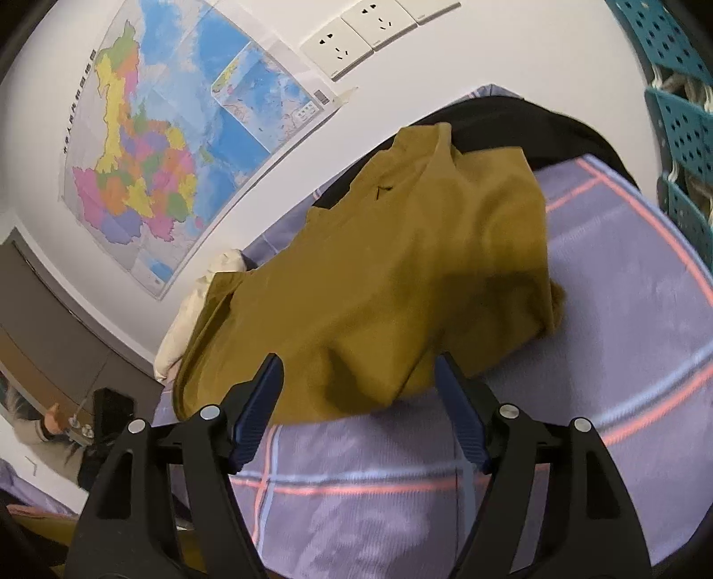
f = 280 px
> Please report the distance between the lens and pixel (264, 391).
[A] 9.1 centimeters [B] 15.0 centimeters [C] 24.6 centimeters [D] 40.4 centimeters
A
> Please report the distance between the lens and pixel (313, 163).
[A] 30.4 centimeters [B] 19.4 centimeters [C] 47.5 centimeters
C
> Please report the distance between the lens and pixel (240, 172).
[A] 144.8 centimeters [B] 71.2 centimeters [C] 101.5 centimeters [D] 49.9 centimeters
D
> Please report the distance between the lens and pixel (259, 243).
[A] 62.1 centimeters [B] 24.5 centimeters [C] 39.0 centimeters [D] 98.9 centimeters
A
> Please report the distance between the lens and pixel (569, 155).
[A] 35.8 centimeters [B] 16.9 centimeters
B
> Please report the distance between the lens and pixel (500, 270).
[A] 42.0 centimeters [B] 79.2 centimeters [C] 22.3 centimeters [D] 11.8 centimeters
D
